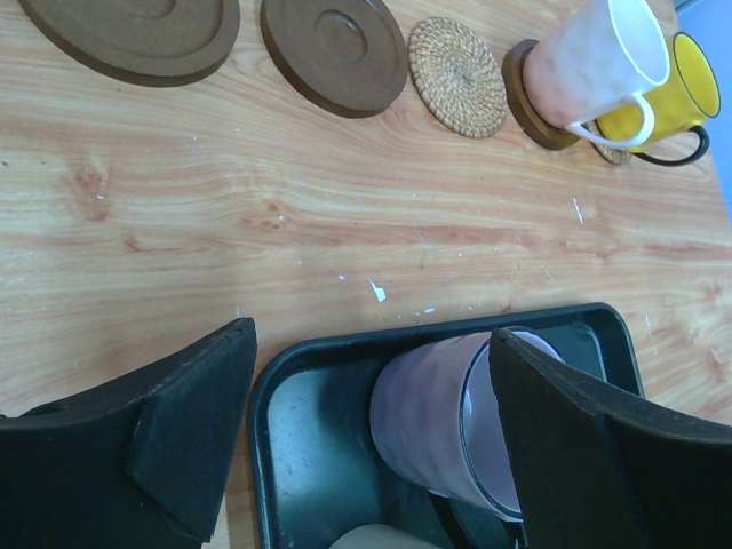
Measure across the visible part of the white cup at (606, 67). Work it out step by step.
True size ≈ 10.8 cm
Edge pixels: (535, 47), (662, 84)
Size in the image = sqrt((662 - 535)^2 + (84 - 47)^2) = 132 px
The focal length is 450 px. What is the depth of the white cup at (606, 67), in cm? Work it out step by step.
Distance from the camera = focal length * true size / size in the image = 450 * 10.8 / 132 = 36.8 cm
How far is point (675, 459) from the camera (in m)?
0.057
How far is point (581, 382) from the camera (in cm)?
9.6
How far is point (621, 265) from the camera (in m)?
0.453
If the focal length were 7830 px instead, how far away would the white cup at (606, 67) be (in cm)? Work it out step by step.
Distance from the camera = focal length * true size / size in the image = 7830 * 10.8 / 132 = 640.6 cm
